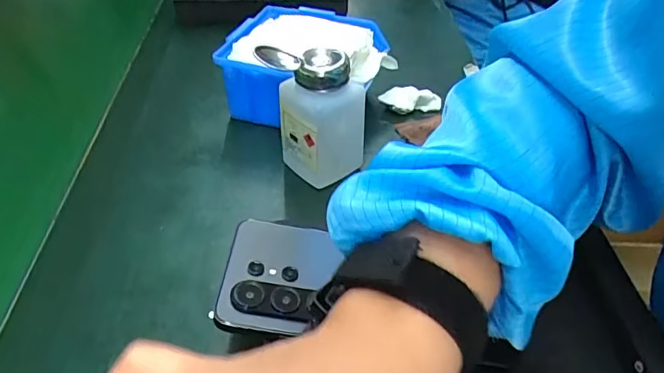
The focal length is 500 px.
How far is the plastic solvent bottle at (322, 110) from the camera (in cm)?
38.9
